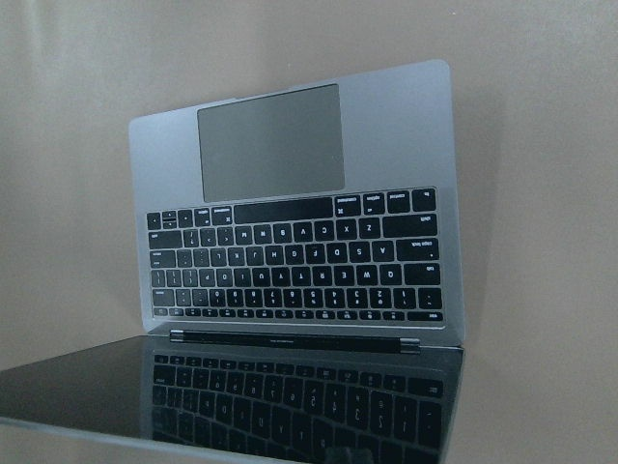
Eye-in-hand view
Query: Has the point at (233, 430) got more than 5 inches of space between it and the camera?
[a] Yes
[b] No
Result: [a] Yes
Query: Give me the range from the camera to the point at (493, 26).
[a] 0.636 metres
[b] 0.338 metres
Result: [b] 0.338 metres
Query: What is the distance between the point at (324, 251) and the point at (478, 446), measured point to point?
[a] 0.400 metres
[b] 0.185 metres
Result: [b] 0.185 metres
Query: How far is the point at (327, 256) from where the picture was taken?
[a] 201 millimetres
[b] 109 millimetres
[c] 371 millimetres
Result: [c] 371 millimetres
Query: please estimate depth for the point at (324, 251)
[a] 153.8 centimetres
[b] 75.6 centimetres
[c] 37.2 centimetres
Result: [c] 37.2 centimetres
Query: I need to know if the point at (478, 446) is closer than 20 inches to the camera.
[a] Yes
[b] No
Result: [a] Yes
